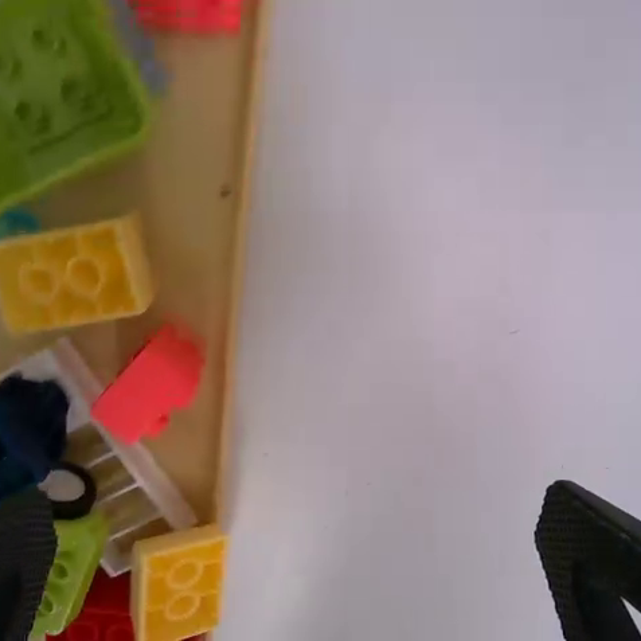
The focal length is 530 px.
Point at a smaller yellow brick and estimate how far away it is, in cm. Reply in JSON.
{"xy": [179, 582], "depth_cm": 19.7}
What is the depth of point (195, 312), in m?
0.198
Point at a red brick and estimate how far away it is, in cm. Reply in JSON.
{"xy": [152, 383], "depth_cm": 17.4}
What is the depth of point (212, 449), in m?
0.217
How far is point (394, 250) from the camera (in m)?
0.194
